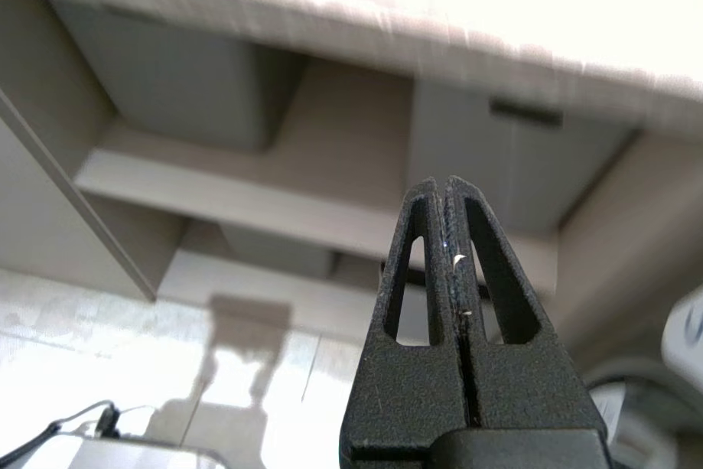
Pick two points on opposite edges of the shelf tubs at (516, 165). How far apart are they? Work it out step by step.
Actual size ≈ 22.4 cm
Endpoints: (409, 142), (590, 182)
Size in pixels = sqrt((590 - 409)^2 + (182 - 142)^2) = 185 px
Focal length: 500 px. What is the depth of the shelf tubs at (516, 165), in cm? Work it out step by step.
Distance from the camera = focal length * actual size / size in pixels = 500 * 22.4 / 185 = 60.5 cm
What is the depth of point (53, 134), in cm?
65.8
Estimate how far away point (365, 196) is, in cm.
75.1
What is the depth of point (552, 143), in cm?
55.0
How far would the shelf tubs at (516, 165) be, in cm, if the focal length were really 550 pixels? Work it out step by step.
Distance from the camera = focal length * actual size / size in pixels = 550 * 22.4 / 185 = 66.6 cm
